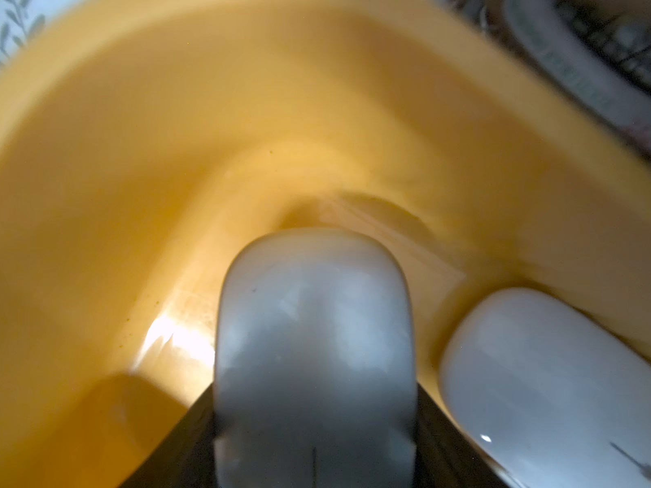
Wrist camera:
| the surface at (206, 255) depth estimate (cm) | 9.9 |
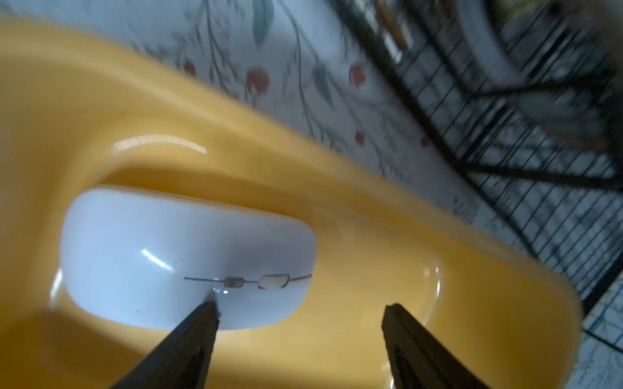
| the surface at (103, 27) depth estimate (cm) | 8.8 |
